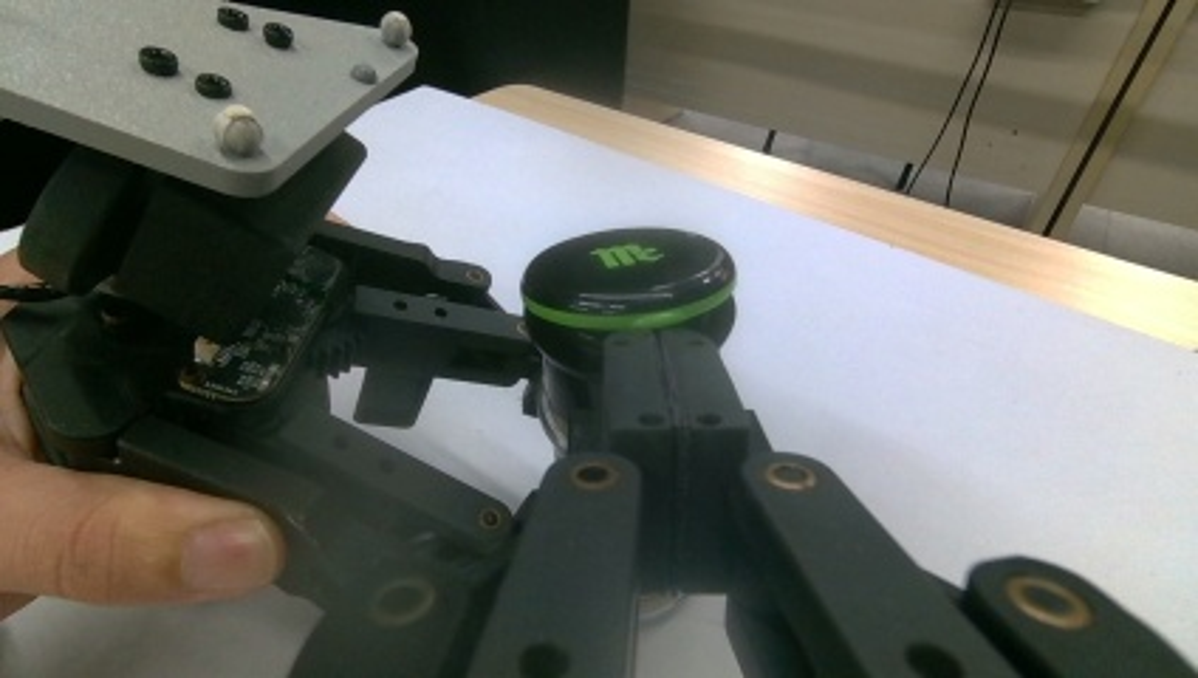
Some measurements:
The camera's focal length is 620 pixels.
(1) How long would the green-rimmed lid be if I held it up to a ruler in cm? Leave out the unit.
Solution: 4.3
